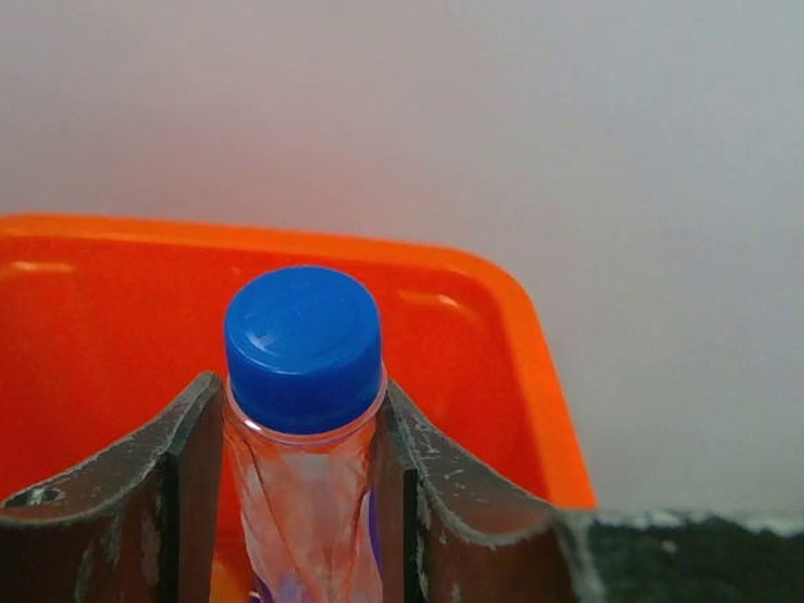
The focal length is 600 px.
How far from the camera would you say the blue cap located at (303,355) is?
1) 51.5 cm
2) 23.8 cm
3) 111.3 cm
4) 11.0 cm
4)
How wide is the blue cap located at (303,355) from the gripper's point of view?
2.9 cm.
